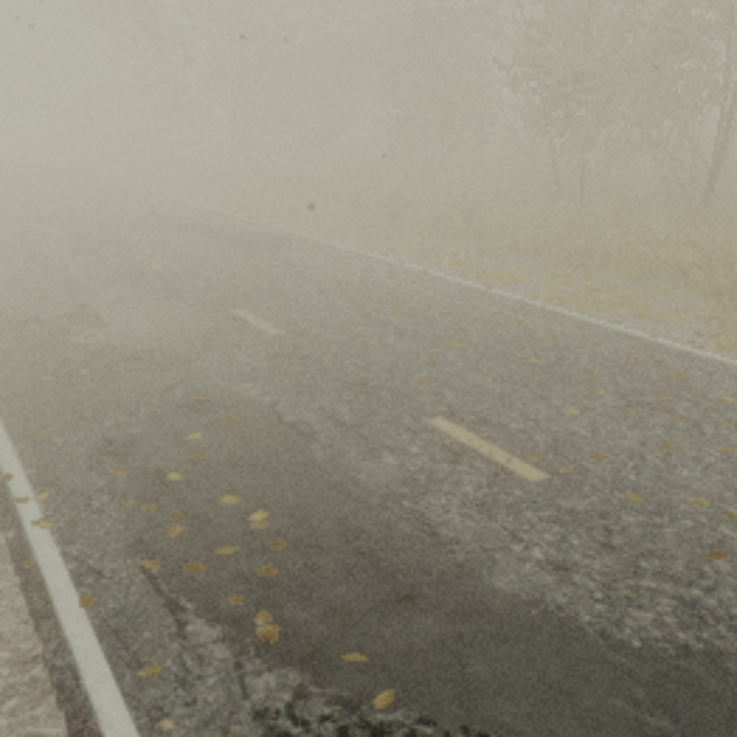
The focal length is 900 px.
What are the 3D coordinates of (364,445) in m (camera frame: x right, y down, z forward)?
(-0.08, 0.70, 7.80)

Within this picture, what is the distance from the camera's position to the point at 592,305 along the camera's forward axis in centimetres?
1261

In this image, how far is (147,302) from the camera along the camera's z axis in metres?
13.2

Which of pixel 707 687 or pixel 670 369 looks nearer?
pixel 707 687

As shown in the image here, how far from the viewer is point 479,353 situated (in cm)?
1027

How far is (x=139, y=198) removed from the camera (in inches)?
998

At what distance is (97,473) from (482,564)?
3511 mm

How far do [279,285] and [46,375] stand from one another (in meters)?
4.54

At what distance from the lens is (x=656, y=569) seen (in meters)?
5.80

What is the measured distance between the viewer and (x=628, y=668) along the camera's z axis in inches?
191

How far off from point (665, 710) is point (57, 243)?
1670 centimetres

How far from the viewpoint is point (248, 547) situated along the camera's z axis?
6213 millimetres

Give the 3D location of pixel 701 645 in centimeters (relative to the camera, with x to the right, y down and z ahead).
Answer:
(177, 153, 505)

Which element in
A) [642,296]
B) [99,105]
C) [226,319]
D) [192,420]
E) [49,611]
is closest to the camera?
[49,611]

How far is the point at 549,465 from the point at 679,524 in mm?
1206

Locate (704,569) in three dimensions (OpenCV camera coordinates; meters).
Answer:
(2.03, 1.27, 5.79)

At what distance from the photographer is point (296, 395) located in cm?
908

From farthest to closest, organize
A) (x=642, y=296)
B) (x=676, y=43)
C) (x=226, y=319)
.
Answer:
(x=676, y=43), (x=642, y=296), (x=226, y=319)

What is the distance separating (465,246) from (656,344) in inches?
286

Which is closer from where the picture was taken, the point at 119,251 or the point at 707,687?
the point at 707,687

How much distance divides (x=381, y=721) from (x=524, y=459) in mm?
3333

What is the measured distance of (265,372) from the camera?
32.1ft

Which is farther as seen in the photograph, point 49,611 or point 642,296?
point 642,296
